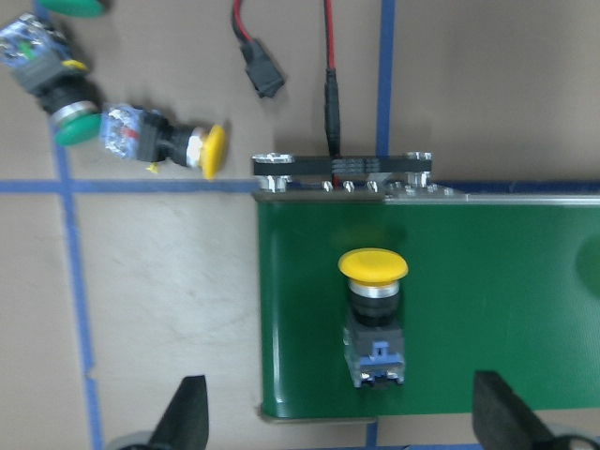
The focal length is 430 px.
Compute the distance along the gripper's forward axis from the finger tips to the yellow button @ [369, 266].
A) 37.7 cm B) 24.5 cm C) 10.4 cm D) 15.9 cm
Answer:
C
Up or down, and how much, to bring the fingers in line with the yellow button @ [369, 266] in the wrist camera picture?
A) 2.2 cm down B) 2.2 cm up
Answer:
B
How far past the fingertips, in the pointing direction, is the green tray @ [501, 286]?
A) 21.0 cm B) 13.0 cm
Answer:
B
Need the left-right offset of the yellow button @ [369, 266] wrt the fingertips.
A) 2.7 cm right B) 2.7 cm left
Answer:
A
From the wrist camera's point of view, how high or low is the green tray relative to the gripper's aim?
Answer:
0.3 cm up
Tell me the sideways offset of the green tray relative to the end effector.
A) 11.8 cm right B) 11.8 cm left
Answer:
A
